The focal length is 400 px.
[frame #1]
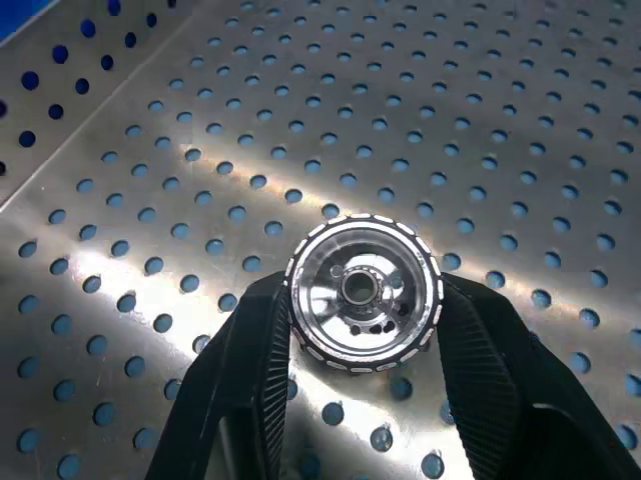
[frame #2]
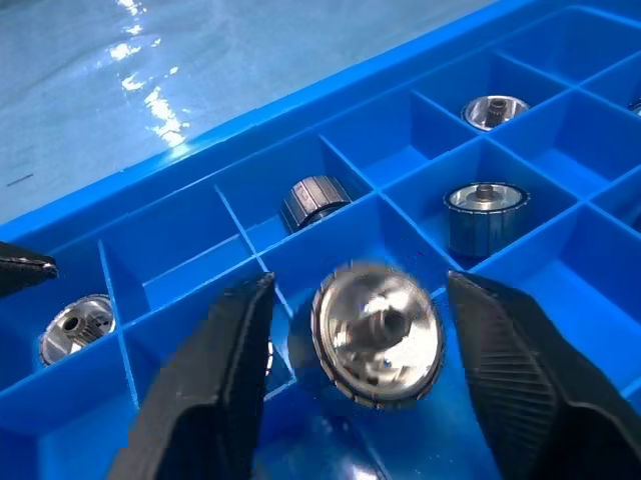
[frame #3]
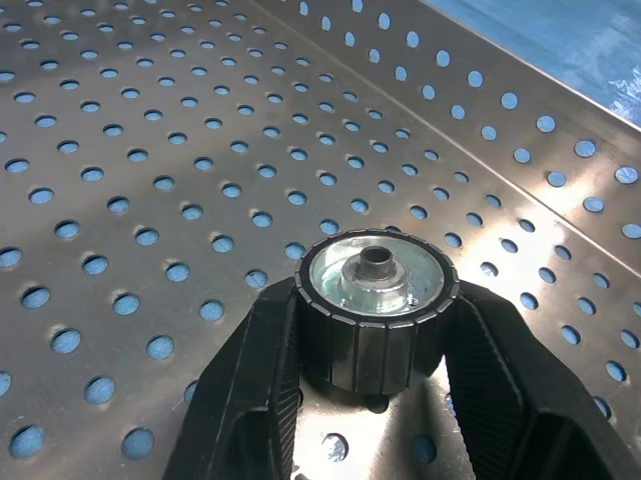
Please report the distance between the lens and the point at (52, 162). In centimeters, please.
13.7 cm
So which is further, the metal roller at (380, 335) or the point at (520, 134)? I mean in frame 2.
the point at (520, 134)
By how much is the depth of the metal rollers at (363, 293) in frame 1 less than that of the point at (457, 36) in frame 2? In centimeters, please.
9.1 cm
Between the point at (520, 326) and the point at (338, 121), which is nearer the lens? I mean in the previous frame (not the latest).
the point at (520, 326)
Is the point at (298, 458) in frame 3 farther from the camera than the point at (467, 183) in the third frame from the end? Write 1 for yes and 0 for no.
0
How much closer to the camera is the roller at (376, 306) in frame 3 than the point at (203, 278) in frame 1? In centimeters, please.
5.7 cm
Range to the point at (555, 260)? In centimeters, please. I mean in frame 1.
14.0 cm
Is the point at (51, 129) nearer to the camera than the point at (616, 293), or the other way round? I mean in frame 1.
the point at (616, 293)
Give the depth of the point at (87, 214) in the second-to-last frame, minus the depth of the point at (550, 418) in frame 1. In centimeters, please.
9.3 cm
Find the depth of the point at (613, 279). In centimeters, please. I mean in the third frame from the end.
13.5 cm
